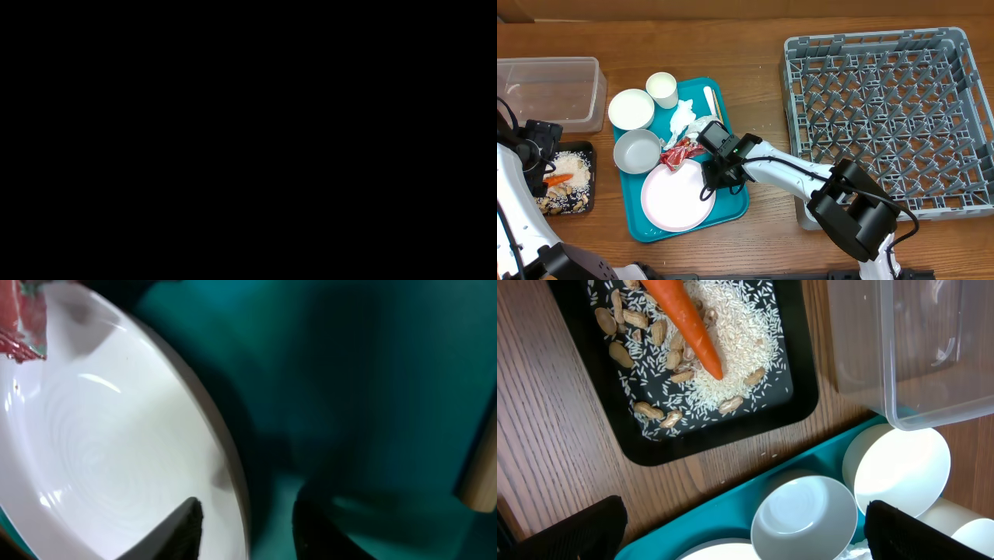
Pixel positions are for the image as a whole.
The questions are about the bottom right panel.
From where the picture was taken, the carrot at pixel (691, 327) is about 21cm away.
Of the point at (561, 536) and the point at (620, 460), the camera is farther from the point at (620, 460).
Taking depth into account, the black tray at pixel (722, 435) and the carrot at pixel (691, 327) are 10cm apart.
